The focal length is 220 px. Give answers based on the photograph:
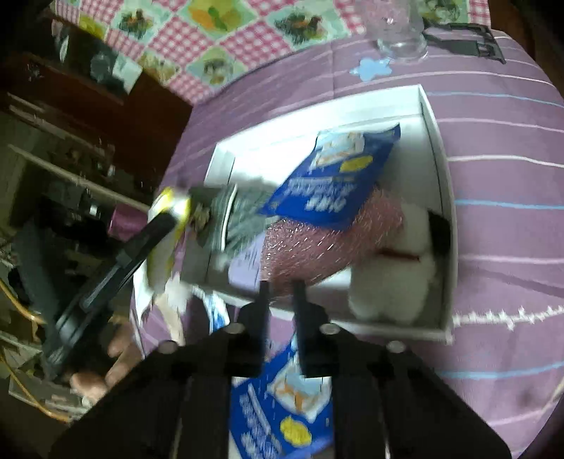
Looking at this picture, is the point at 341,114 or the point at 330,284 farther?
the point at 341,114

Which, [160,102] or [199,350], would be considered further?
[160,102]

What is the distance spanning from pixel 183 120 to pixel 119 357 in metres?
0.77

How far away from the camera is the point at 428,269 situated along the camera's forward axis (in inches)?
3.92

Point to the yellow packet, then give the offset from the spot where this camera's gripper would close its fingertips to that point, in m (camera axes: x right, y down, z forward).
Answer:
[158,262], offset (-0.109, -0.010, 0.042)

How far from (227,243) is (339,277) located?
111mm

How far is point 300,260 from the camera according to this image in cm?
12.1

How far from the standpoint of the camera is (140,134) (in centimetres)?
75.5

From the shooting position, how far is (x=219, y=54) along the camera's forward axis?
0.35m

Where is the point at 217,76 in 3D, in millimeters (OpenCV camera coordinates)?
(-153, -386, 419)

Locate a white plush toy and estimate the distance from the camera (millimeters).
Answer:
[387, 282], 112 millimeters

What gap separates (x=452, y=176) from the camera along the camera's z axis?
0.13 m

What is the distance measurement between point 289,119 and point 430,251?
19.1 centimetres

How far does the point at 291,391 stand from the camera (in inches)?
5.44

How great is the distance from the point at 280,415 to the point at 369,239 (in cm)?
14.7

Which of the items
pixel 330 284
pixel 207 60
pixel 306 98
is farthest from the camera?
pixel 207 60

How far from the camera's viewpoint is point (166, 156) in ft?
3.11

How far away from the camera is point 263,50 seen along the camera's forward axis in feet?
1.09

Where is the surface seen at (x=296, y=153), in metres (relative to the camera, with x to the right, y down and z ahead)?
(0.019, -0.092, 0.238)
